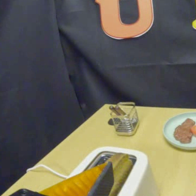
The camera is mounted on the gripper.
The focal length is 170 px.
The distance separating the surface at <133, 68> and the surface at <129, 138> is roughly 16.8 inches.
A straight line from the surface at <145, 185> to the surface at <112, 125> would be 18.9 inches long.
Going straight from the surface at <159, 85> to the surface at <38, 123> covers 27.7 inches.
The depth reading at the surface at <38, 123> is 36.5 inches.
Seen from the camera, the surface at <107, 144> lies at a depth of 23.6 inches.
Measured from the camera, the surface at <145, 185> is 9.4 inches away.
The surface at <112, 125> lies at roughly 28.3 inches from the camera.
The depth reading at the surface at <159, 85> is 32.0 inches.
